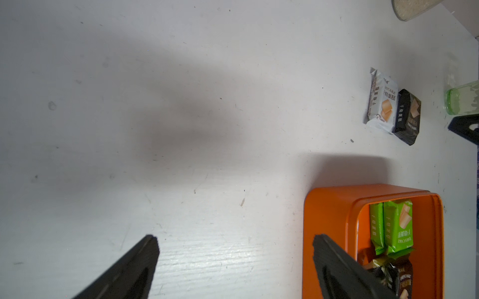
Q: Is the green packet seen at (398,210) positioned to the left or right of the gripper in this frame?
A: right
Q: Where along the depth axis is the green packet seen at (398,210), counting from the camera?
A: approximately 227 mm
Q: What lateral offset separates the black packet seen at (408,115) from the gripper's fingertips?
A: right 286 mm
Q: how far do I still have to push forward to be even with the black packet seen at (408,115)
A: approximately 209 mm
Q: How far above or below the gripper's pointing line does the white packet seen at (383,98) sit in the in-hand camera?
A: up 35 mm
Q: How far in front of the end effector tip, along its axis, is the white packet seen at (383,98)?
A: approximately 194 mm
Q: How much lateral travel brings the tool tip in line with the white packet seen at (383,98)?
A: right 220 mm
